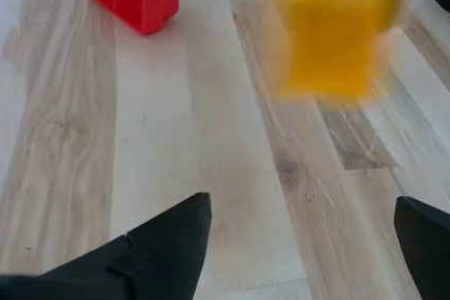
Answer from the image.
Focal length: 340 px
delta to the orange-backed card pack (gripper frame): Right by 0.7 centimetres; up by 6.1 centimetres; forward by 0.2 centimetres
